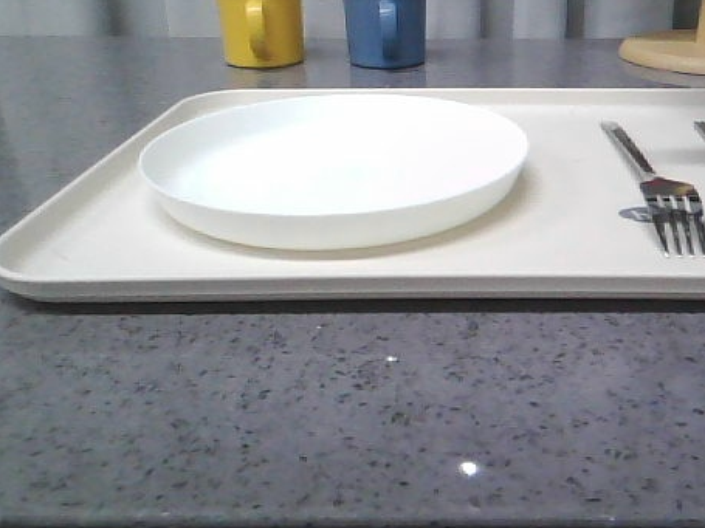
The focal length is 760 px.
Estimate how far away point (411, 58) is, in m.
0.64
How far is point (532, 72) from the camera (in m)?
0.78
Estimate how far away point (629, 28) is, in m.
0.77
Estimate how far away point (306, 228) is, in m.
0.29
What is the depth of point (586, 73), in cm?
81.1
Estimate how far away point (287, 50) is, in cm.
63.6
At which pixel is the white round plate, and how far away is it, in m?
(236, 160), 0.413 m
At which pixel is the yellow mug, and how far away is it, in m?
(261, 16), 0.606 m
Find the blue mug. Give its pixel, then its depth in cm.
(386, 16), 60.0 cm
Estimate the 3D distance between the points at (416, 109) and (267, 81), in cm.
23.5
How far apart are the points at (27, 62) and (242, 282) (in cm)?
66.8
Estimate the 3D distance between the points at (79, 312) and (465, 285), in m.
0.14
